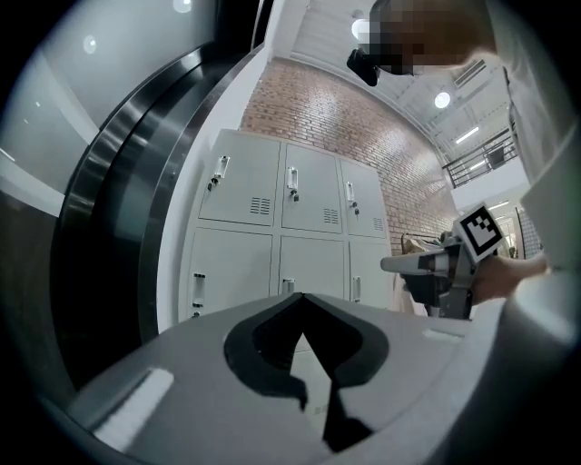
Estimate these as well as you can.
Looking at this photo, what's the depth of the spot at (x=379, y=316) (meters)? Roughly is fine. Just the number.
0.06
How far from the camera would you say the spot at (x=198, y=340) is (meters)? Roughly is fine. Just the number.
0.05
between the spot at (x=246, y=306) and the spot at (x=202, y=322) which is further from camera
spot at (x=246, y=306)
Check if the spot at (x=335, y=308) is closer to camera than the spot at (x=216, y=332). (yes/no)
No
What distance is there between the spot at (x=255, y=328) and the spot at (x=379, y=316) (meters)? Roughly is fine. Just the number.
0.07
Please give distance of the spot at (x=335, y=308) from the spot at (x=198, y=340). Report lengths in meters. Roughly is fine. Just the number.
0.08
